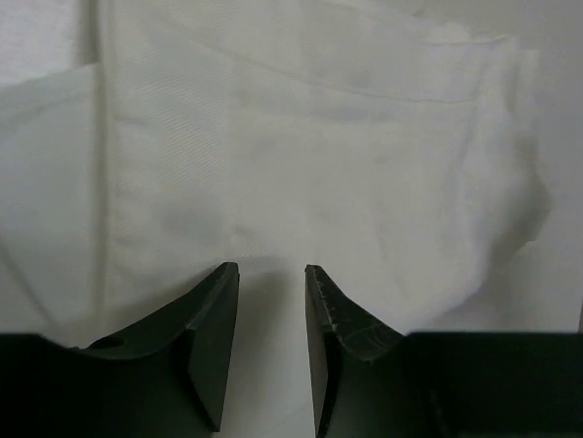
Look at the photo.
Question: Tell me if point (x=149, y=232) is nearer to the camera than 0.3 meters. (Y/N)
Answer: Y.

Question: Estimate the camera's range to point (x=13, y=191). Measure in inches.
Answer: Approx. 5 inches.

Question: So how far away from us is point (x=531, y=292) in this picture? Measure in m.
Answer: Approx. 0.46 meters.

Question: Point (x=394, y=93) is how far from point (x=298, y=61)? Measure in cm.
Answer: Approx. 8 centimeters.

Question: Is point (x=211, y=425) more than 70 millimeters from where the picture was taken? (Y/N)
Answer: Y.

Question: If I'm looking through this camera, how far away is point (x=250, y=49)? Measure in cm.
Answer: Approx. 17 centimeters.

